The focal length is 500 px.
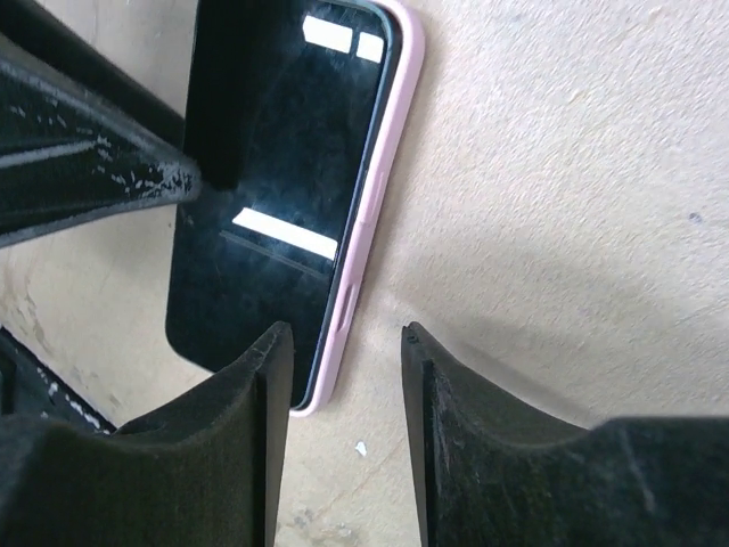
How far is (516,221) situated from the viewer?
0.150 metres

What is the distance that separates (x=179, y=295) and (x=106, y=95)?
0.081 m

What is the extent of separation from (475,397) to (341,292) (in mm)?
88

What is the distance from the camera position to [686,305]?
13.4 cm

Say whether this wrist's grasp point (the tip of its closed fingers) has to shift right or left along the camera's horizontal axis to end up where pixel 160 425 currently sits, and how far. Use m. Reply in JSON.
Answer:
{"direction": "left", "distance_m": 0.025}

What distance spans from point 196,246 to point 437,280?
0.097 metres

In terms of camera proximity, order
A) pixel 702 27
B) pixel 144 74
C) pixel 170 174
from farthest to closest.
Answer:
1. pixel 144 74
2. pixel 170 174
3. pixel 702 27

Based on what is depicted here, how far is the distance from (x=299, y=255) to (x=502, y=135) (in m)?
0.078

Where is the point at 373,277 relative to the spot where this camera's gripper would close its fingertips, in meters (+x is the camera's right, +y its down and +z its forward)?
(0.008, -0.016, 0.029)

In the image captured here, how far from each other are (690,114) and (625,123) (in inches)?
0.56

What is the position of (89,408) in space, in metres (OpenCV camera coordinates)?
(-0.167, 0.082, 0.292)

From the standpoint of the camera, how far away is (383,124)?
152 millimetres

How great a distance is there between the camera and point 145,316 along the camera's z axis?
0.246m

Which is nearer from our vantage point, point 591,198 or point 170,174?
point 591,198

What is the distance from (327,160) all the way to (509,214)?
60 millimetres

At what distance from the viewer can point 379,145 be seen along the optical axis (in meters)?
0.155

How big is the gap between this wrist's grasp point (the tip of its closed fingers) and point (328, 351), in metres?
0.033

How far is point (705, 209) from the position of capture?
0.127 meters

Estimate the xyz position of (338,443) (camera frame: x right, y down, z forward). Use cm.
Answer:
(-1.1, 7.0, 20.3)

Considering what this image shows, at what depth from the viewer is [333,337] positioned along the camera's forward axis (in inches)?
7.00

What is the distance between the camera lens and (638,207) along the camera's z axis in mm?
134

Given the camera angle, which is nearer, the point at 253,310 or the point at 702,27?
the point at 702,27

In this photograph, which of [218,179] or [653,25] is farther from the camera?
[218,179]

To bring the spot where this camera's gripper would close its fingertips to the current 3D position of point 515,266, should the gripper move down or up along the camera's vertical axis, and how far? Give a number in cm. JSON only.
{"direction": "up", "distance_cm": 2.0}

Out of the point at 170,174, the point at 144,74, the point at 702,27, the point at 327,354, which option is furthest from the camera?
the point at 144,74

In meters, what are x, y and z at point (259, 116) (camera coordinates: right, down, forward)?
(-0.036, -0.054, 0.170)

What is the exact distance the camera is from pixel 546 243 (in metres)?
0.147
